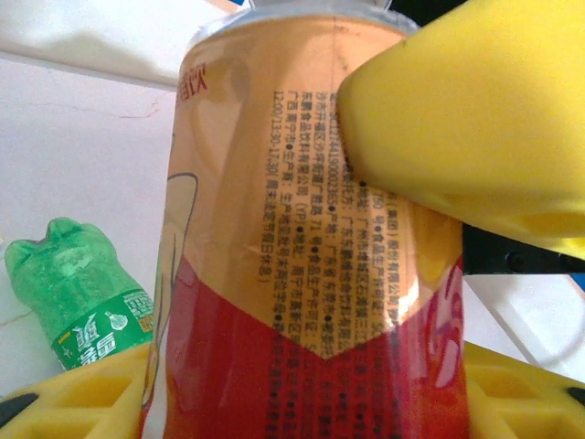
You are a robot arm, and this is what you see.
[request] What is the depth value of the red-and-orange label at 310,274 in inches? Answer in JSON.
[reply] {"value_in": 2}
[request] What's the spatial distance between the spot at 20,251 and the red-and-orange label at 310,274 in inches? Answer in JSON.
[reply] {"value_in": 9}
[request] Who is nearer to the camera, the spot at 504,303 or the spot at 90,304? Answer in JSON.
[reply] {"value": "spot at 90,304"}
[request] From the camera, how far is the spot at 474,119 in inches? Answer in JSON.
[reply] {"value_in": 2}
